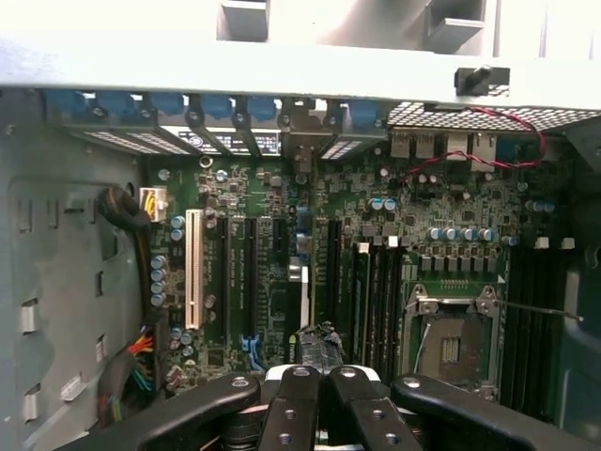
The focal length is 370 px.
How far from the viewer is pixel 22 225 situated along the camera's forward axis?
149 mm

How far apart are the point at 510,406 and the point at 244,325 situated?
22.1 centimetres

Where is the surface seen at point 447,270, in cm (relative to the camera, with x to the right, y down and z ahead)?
(11.3, 3.1, 28.2)

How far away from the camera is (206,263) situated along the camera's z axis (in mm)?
275

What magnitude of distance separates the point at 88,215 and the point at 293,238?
135mm

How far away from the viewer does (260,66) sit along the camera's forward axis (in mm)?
121

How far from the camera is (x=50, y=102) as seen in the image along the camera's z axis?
155 mm

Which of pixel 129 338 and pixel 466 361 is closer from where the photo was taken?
pixel 129 338

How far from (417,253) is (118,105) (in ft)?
0.726

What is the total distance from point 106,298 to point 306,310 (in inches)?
4.81

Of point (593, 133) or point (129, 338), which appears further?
point (129, 338)

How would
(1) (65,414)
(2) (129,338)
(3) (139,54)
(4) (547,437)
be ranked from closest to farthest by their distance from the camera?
(4) (547,437) → (3) (139,54) → (1) (65,414) → (2) (129,338)

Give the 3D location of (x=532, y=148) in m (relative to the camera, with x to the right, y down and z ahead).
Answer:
(0.176, -0.061, 0.276)

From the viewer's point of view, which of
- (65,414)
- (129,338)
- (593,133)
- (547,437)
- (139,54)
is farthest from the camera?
(129,338)

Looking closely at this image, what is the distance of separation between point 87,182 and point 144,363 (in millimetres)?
129

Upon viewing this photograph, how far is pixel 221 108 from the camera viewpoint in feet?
0.500

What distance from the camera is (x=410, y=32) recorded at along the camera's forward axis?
0.286 metres

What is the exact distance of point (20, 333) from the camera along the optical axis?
149mm

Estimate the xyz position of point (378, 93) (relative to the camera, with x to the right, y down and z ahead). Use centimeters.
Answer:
(2.7, -4.6, 12.4)

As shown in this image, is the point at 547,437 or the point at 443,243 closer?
the point at 547,437

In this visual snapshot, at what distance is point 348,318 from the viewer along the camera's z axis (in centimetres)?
28.2

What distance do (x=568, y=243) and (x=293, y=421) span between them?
276mm

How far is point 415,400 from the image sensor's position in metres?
0.094
